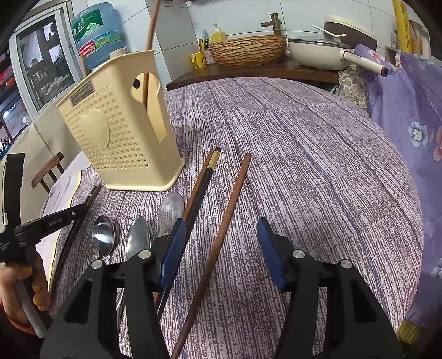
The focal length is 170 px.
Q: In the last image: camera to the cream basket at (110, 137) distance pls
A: Approx. 14.1 cm.
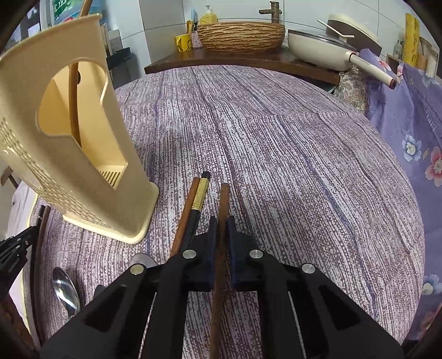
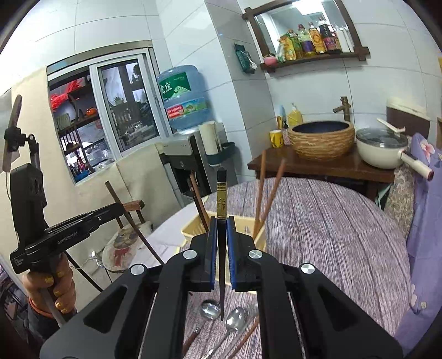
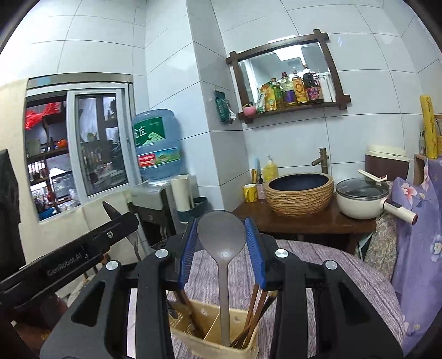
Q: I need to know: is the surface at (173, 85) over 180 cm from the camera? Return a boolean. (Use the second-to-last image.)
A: False
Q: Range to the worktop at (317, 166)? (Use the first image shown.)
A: Approx. 17.5 cm.
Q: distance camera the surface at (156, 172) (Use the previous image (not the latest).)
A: Approx. 109.4 cm.
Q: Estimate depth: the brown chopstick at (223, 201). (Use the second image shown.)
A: Approx. 13.4 cm.
